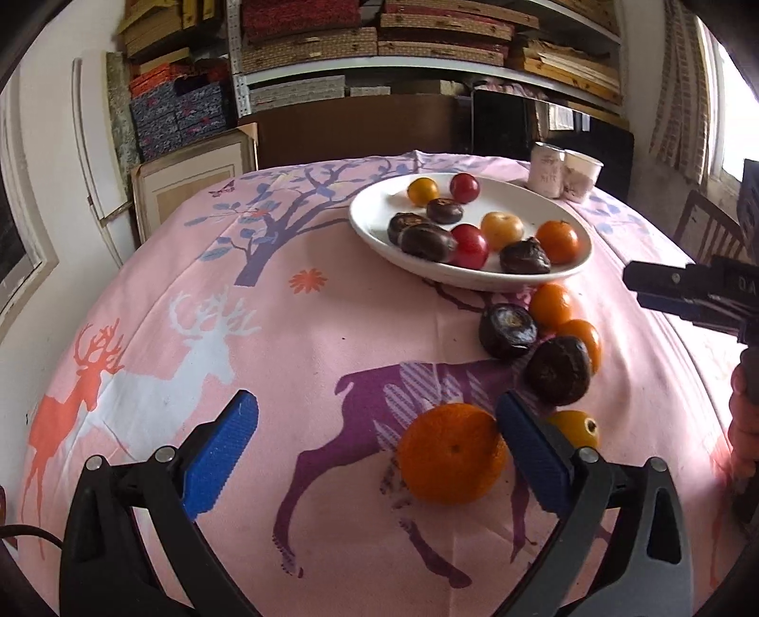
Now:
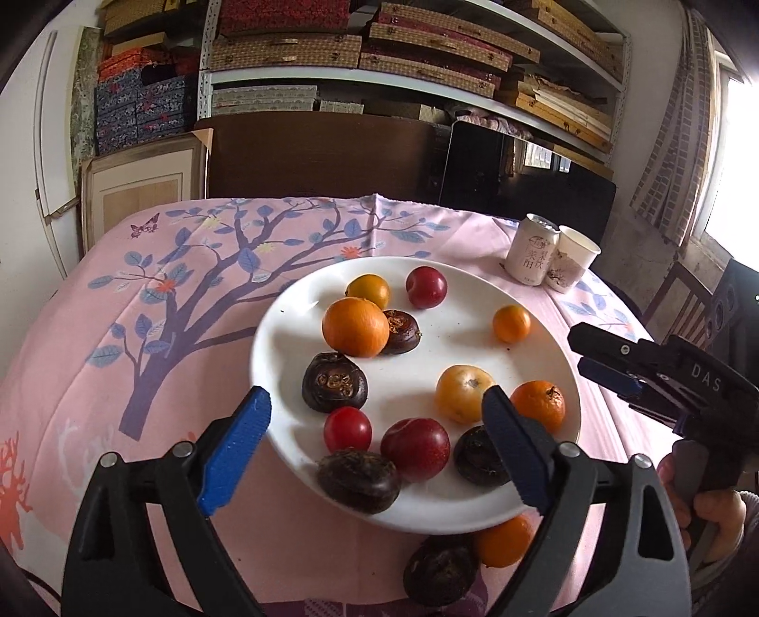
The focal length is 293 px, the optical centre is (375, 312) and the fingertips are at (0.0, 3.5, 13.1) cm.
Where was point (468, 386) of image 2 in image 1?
[502, 219]
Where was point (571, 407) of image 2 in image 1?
[582, 239]
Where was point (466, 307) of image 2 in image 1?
[497, 203]
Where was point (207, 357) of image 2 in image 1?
[308, 236]
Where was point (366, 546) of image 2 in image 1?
[443, 318]
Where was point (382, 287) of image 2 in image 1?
[432, 185]
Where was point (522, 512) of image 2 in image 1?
[555, 275]
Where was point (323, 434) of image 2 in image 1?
[403, 239]
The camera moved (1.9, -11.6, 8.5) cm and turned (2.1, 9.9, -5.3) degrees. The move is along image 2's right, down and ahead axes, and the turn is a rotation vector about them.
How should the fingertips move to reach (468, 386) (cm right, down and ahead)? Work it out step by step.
Match in image 1: (502, 219)
Lens distortion: too large to triangulate
Depth: about 17.9 cm
Right of the camera: about 6.1 cm
Down from the camera: about 4.8 cm
From the fingertips = (right, down, depth) - fingertips = (6.1, 4.8, 17.9) - (0.0, 3.5, 13.1) = (6.1, 1.3, 4.8) cm
Would closing now pinch that exact spot? no
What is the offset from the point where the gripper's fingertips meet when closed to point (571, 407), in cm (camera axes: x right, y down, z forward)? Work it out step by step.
Match in image 1: (582, 239)
Lens distortion: too large to triangulate
Depth: about 18.1 cm
Right of the camera: about 15.2 cm
Down from the camera: about 7.4 cm
From the fingertips = (right, down, depth) - fingertips = (15.2, 7.4, 18.1) - (0.0, 3.5, 13.1) = (15.2, 3.9, 5.0) cm
Would closing now pinch that exact spot? no
